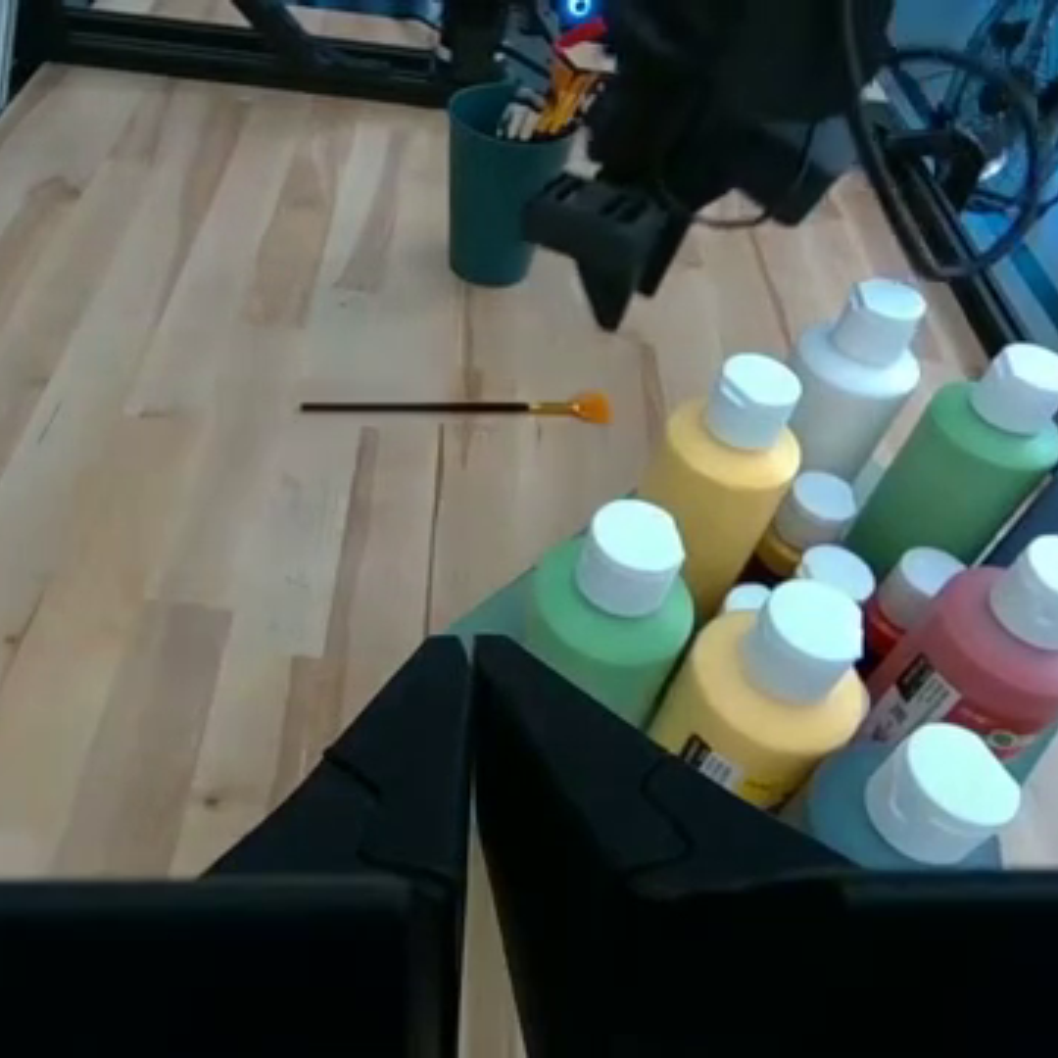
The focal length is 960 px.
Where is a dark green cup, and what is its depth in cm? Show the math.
Pixel: (504, 171)
Edges: (511, 86), (511, 283)
Size in pixels = 283 - 86 = 197 px
Actual size ≈ 11.9 cm
Distance = focal length × actual size / size in pixels = 960 × 11.9 / 197 = 58.0 cm
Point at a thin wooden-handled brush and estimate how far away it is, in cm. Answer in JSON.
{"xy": [583, 407], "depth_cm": 55.8}
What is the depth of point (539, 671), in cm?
9.5
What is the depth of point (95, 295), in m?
0.589
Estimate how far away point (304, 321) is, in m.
0.590
